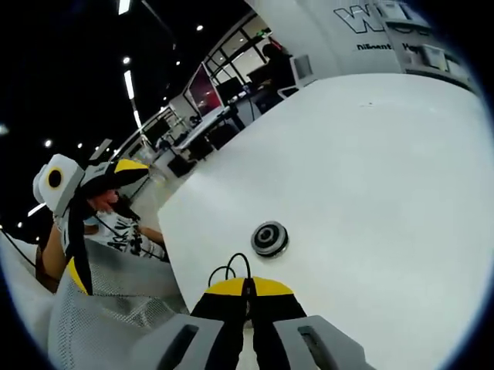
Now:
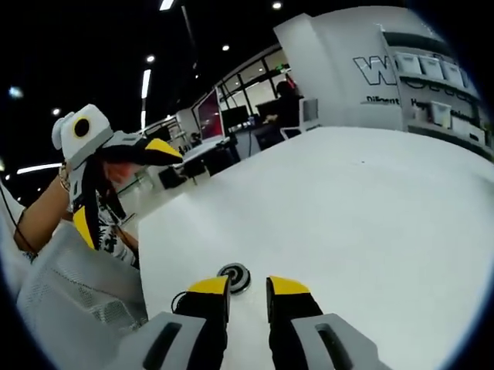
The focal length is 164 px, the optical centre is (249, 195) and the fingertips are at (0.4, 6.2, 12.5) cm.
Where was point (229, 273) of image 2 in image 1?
[264, 234]
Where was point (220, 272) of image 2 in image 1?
[253, 237]
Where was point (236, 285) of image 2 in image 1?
[272, 246]
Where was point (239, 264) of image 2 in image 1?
[274, 222]
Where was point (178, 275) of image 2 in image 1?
[209, 254]
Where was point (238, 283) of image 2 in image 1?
[275, 243]
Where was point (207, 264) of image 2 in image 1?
[235, 234]
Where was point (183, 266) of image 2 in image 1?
[211, 243]
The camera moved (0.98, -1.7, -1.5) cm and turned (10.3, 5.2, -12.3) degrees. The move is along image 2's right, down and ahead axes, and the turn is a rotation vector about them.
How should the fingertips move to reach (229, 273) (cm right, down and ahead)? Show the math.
Same point in image 1: (264, 234)
Lens distortion: small
Corrected for the turn = (264, 234) rotated by (-10.3, -5.2, 12.3) degrees = (237, 267)
Shift in x = 237 − 229 = 8 px, too small to triangulate
Depth ≈ 18.6 cm
Right of the camera ≈ -2.4 cm
Down from the camera ≈ 9.7 cm
Offset = (right, down, depth) − fingertips = (-2.4, 9.7, 18.6) − (0.4, 6.2, 12.5) = (-2.8, 3.5, 6.1) cm
Is that point where the fingertips would close? no
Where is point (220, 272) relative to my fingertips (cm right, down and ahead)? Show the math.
Same point in image 1: (253, 237)
Lens distortion: small
Corrected for the turn = (253, 237) rotated by (-10.3, -5.2, 12.3) degrees = (225, 269)
Shift in x = 225 − 220 = 5 px, too small to triangulate
Depth ≈ 19.1 cm
Right of the camera ≈ -3.7 cm
Down from the camera ≈ 9.9 cm
Offset = (right, down, depth) − fingertips = (-3.7, 9.9, 19.1) − (0.4, 6.2, 12.5) = (-4.1, 3.7, 6.6) cm
Is that point where the fingertips would close? no
